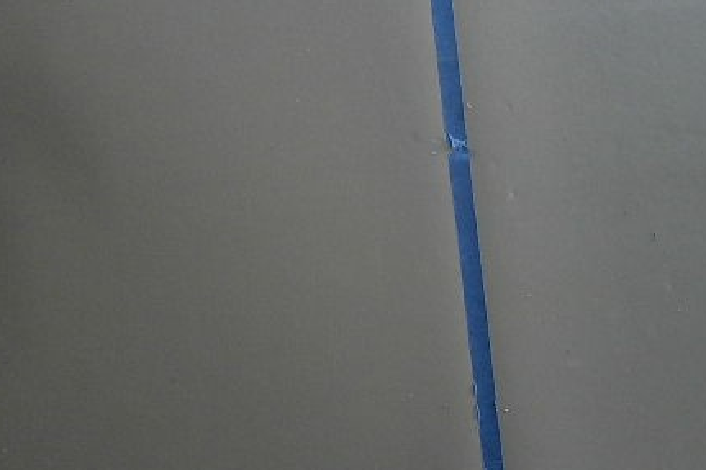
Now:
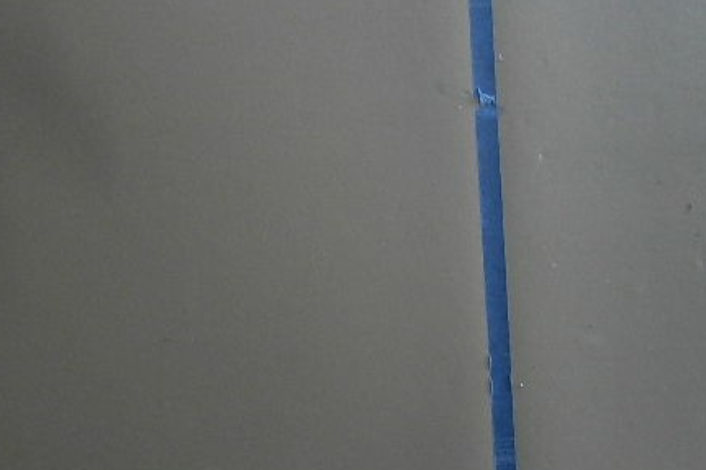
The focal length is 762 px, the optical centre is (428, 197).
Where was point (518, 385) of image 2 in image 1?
[503, 411]
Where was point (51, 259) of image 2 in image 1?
[66, 309]
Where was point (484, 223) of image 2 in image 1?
[462, 259]
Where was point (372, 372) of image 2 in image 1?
[365, 403]
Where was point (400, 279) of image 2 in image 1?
[387, 314]
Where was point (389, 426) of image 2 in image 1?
[383, 454]
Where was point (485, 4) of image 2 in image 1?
[452, 57]
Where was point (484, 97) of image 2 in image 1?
[455, 142]
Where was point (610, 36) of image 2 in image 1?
[569, 81]
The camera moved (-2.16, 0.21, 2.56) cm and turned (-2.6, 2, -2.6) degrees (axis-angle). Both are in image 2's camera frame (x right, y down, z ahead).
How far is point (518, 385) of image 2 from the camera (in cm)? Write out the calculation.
Match in image 1: (503, 411)
Lens distortion: small
With the camera's turn undone = (503, 411) rotated by (2.6, -2, 2.6) degrees = (467, 376)
Shift in x = 467 - 518 = -51 px
Pixels from centre = 467 - 428 = 39 px
Depth = (focal length * move right - pixels from centre * move ahead) / shift = (762 * (-2.16) - 39 * 2.56) / (-51) = (-1645.92 - 99.84) / (-51) = -1745.76 / (-51) = 34.2 cm
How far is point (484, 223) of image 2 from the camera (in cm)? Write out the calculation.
Match in image 1: (462, 259)
Lens distortion: small
With the camera's turn undone = (462, 259) rotated by (2.6, -2, 2.6) degrees = (433, 225)
Shift in x = 433 - 484 = -51 px
Pixels from centre = 433 - 428 = 5 px
Depth = (focal length * move right - pixels from centre * move ahead) / shift = (762 * (-2.16) - 5 * 2.56) / (-51) = (-1645.92 - 12.8) / (-51) = -1658.72 / (-51) = 32.5 cm
